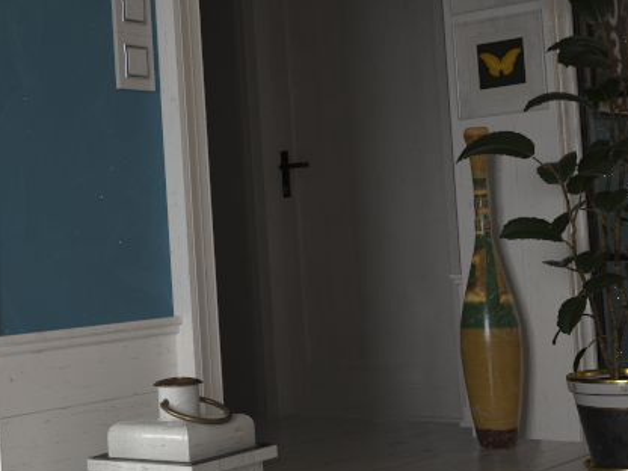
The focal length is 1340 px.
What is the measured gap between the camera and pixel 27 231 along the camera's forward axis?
9.11 ft

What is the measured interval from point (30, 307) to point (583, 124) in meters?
2.71

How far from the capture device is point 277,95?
5977 mm

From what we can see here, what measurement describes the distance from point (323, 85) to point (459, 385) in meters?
1.43

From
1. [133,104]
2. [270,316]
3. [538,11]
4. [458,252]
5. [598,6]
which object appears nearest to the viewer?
[133,104]

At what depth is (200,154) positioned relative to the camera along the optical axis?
3.21m

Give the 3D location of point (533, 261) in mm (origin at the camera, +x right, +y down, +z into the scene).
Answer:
(783, 93, 4894)

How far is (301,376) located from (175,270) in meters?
2.88

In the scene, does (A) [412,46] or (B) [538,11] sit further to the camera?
(A) [412,46]

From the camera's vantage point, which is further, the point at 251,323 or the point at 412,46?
the point at 251,323

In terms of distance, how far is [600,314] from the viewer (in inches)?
193

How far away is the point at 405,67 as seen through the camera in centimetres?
561

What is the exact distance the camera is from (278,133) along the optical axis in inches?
235

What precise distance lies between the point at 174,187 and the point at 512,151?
55.9 inches

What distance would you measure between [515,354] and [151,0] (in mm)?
2123

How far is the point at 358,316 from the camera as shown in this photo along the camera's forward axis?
5784 mm

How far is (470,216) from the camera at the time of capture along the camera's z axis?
16.5 feet

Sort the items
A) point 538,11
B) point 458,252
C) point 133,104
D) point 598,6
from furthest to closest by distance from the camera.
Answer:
1. point 458,252
2. point 538,11
3. point 598,6
4. point 133,104

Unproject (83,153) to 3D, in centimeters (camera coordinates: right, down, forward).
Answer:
(-51, -18, 292)

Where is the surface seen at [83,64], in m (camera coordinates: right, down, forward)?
(-0.51, -0.38, 2.94)

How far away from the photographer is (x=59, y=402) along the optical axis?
2822 millimetres

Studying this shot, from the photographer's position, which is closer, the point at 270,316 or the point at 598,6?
the point at 598,6

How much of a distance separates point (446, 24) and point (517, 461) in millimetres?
1649
